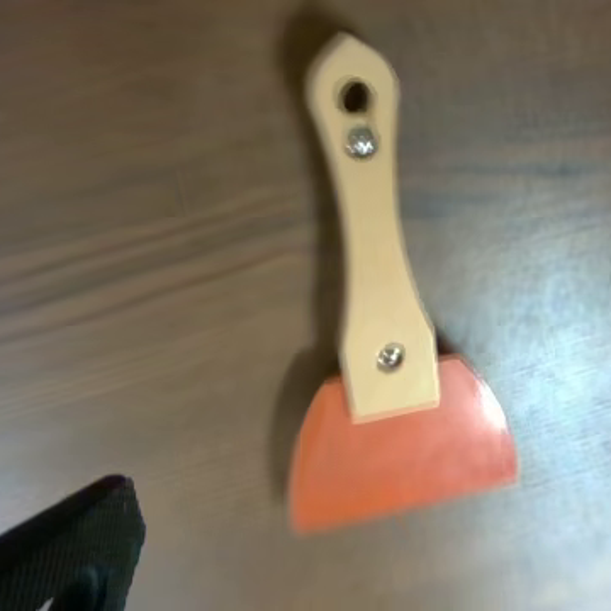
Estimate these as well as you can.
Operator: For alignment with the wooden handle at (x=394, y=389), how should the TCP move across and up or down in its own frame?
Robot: 0.002 metres right / 0.043 metres down
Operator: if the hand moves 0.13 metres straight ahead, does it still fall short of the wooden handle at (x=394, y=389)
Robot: no
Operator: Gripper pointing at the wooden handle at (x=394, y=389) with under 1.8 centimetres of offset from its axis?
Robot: no
